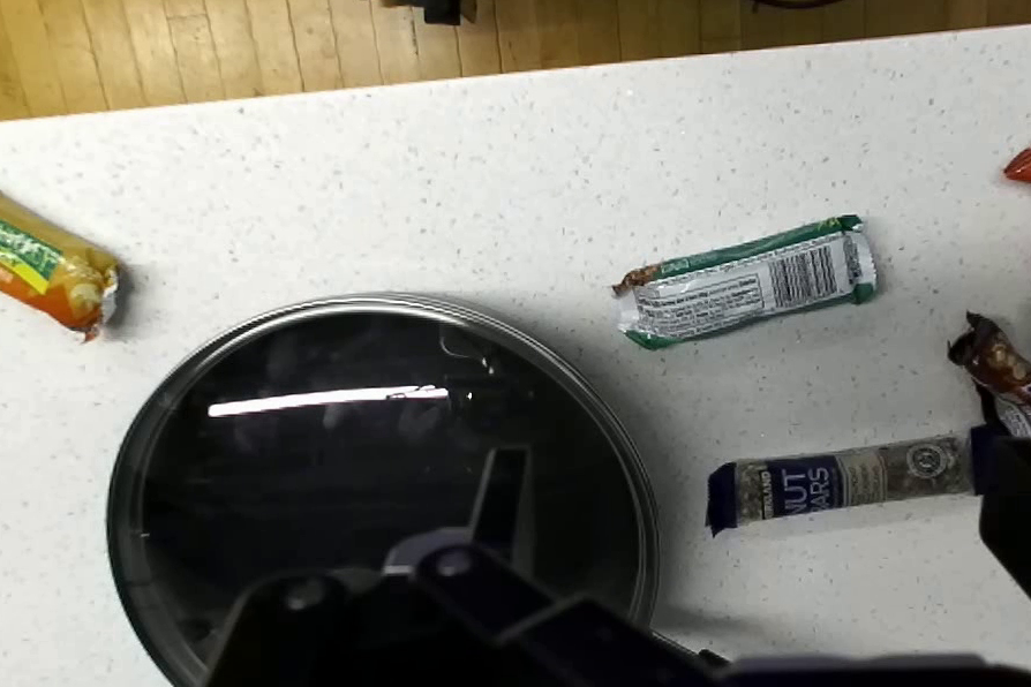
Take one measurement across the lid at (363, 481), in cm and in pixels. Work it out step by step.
Real span: about 26.4 cm
Edges: (109, 523), (627, 438)
Span in pixels = sqrt((627 - 109)^2 + (523 - 438)^2) = 525 px
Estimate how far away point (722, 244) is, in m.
0.44
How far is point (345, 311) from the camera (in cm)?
39.1
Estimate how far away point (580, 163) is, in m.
0.43
